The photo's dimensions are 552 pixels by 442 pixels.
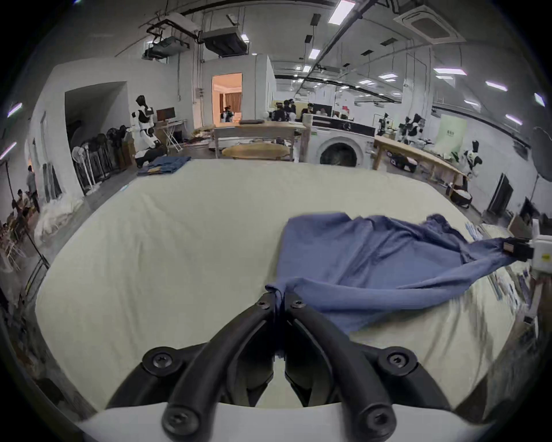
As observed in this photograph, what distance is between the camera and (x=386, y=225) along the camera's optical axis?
392 mm

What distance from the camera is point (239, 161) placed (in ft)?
2.857

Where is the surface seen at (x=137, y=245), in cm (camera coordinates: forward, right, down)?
(31.2, -34.9, 5.9)

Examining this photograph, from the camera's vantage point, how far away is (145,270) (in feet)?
0.861

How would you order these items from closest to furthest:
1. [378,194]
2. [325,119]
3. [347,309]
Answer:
[347,309] → [378,194] → [325,119]

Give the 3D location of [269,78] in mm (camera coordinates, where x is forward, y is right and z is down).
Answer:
(4675, -245, -5424)

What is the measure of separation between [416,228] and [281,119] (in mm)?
2512

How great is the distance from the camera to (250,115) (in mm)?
5004

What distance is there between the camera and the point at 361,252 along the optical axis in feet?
1.058

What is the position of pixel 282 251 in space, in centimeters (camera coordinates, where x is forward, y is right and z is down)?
(32.7, 1.3, 6.2)

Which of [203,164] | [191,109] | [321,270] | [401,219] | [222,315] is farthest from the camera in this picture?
[191,109]

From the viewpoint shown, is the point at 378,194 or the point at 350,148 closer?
the point at 378,194

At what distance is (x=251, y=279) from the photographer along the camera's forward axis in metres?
0.281

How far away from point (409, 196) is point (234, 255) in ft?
2.784

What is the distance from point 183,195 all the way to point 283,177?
0.402 meters

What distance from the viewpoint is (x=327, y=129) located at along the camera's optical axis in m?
1.135

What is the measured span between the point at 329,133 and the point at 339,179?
689 mm

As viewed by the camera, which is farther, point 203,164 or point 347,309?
point 203,164

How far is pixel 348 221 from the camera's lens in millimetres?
410

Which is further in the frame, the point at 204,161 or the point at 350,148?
the point at 350,148

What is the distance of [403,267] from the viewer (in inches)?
11.43

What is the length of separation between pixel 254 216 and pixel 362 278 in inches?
11.93

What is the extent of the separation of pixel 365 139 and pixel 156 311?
1.596 metres
